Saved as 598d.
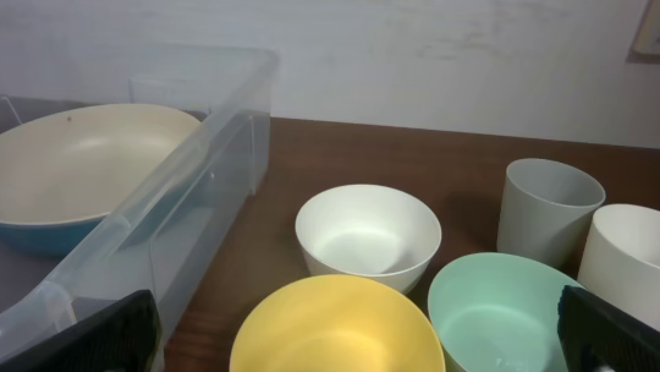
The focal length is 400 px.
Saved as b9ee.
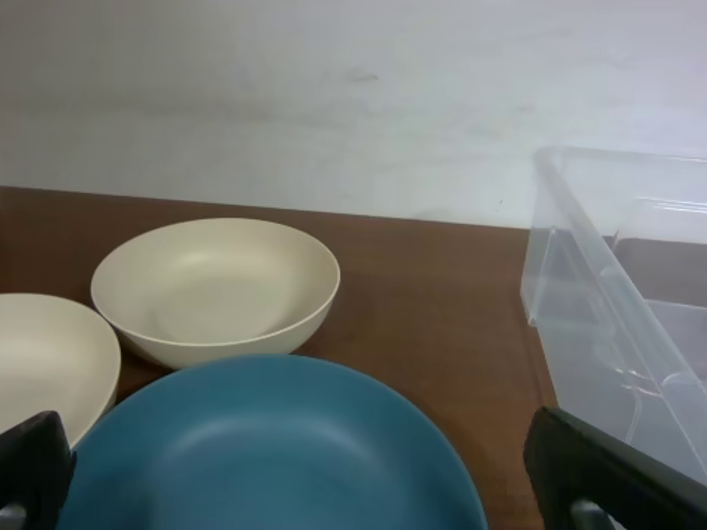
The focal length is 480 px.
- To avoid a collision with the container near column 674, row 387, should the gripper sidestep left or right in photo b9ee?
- Left.
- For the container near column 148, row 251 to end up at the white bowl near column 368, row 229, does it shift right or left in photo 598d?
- Right.
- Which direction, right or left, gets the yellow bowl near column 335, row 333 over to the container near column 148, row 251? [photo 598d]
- Left.
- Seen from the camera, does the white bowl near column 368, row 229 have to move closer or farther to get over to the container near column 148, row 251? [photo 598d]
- Closer.
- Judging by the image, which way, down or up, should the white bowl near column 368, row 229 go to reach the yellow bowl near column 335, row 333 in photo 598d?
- Down.
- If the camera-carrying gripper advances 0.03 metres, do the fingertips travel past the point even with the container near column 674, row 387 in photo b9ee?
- No.
